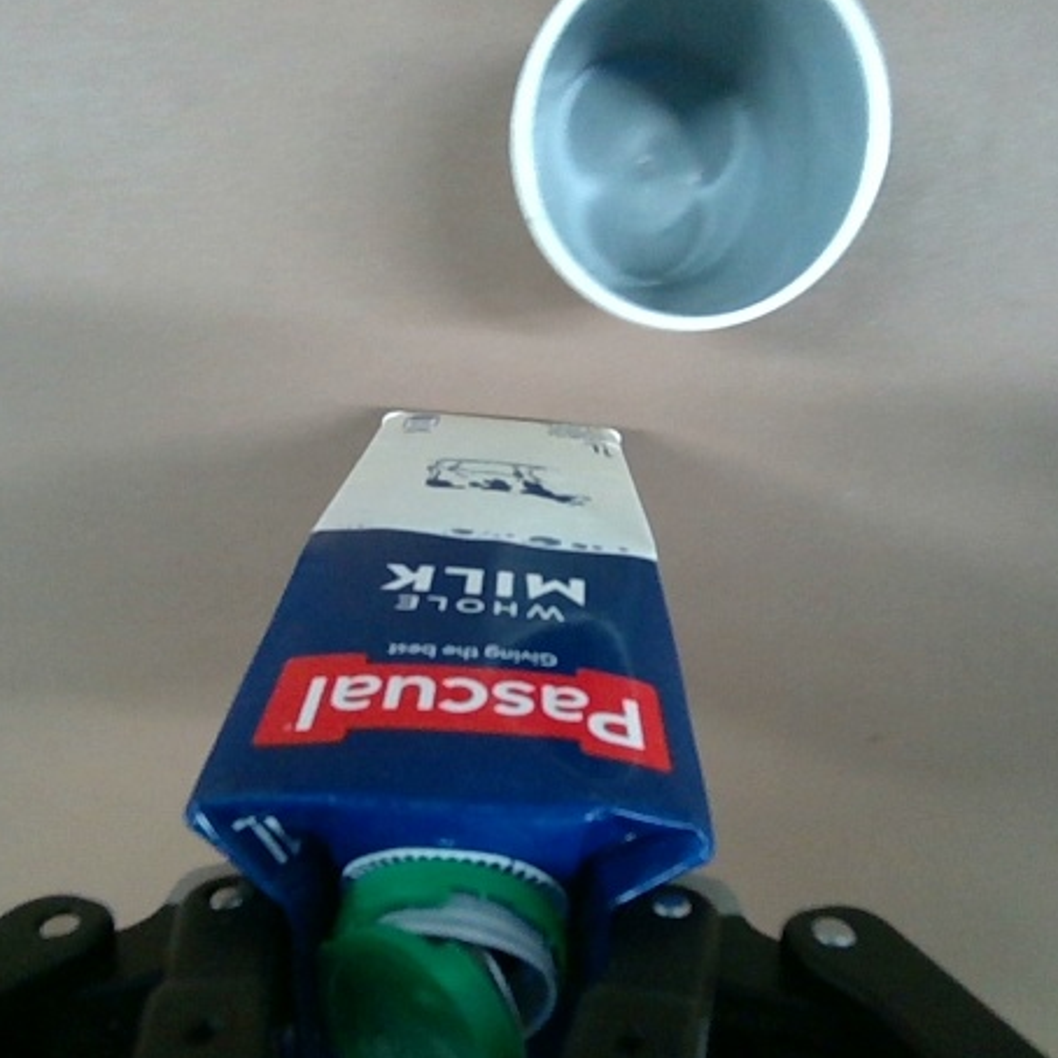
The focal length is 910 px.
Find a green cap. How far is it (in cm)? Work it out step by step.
Position in the image: (439, 963)
Edges: (320, 958), (562, 958)
Span in pixels = 562 - 320 = 242 px
Actual span: about 3.0 cm
Depth = focal length * actual span / span in pixels = 910 * 3.0 / 242 = 11.3 cm
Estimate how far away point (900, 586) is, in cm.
32.3
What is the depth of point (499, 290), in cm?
29.6
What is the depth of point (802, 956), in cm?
10.5
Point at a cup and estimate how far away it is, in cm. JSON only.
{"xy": [697, 122], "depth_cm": 27.7}
